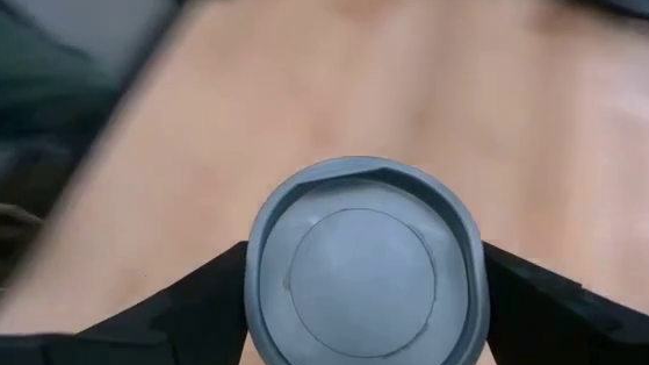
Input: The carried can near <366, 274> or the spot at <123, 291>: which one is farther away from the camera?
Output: the spot at <123, 291>
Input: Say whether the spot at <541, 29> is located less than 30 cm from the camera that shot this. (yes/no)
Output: no
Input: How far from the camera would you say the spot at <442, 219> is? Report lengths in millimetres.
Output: 102 mm
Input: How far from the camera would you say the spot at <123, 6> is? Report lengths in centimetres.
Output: 30.9 cm
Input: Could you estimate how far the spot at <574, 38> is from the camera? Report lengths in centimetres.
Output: 37.6 cm
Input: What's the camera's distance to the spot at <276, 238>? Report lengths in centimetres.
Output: 9.9 cm
